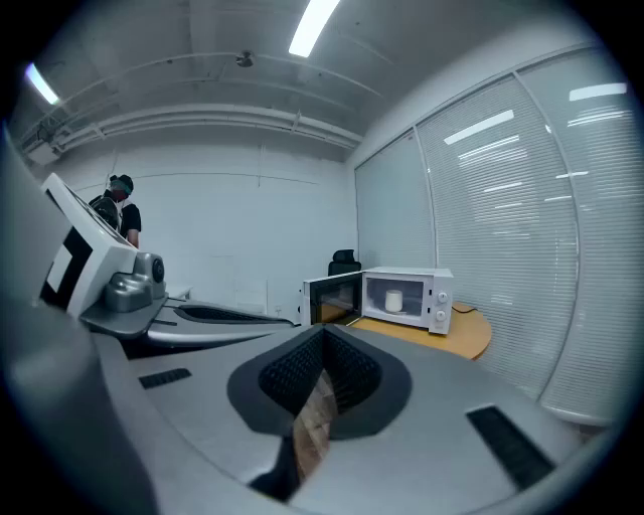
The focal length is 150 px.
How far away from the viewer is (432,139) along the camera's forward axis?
41.85 inches

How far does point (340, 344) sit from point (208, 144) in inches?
116.91

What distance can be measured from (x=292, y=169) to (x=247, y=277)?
176.2 centimetres

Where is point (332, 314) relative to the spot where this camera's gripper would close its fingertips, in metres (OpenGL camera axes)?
(0.046, -0.211, -0.533)

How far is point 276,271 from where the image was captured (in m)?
2.07

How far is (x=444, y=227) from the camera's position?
1.10m

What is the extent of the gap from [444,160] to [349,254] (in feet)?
5.07

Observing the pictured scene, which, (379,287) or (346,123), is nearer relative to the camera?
(379,287)

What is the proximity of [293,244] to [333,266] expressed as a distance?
674mm

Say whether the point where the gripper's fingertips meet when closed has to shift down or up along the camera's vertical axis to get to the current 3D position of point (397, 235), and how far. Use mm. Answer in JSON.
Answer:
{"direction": "up", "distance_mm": 259}

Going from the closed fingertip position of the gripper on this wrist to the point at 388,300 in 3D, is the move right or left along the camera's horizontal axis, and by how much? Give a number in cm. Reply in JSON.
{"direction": "right", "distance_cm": 34.3}

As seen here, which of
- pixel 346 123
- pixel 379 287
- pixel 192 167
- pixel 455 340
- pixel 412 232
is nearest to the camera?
pixel 455 340

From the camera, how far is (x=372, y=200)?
1.95 metres

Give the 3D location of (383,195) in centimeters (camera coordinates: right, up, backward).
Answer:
(75.3, 73.3, -175.9)

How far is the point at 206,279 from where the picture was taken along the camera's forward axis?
5.609 feet

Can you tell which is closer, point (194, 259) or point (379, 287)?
point (379, 287)

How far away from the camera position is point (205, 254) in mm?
1718

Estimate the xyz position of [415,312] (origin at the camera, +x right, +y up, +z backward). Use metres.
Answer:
(0.463, -0.294, -0.675)

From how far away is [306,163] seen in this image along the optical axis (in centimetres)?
228.9

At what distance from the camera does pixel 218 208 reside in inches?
70.68

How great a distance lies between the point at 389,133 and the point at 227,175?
2.26 m

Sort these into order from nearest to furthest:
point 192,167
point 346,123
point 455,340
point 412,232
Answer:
point 455,340
point 412,232
point 192,167
point 346,123

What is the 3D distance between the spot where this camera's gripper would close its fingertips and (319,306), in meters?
0.49

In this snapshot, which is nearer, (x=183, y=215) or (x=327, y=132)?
(x=183, y=215)

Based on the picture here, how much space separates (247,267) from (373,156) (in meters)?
2.32

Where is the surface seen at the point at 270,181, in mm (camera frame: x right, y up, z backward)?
(-794, 1083, -2069)

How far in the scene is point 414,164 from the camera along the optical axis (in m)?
1.31
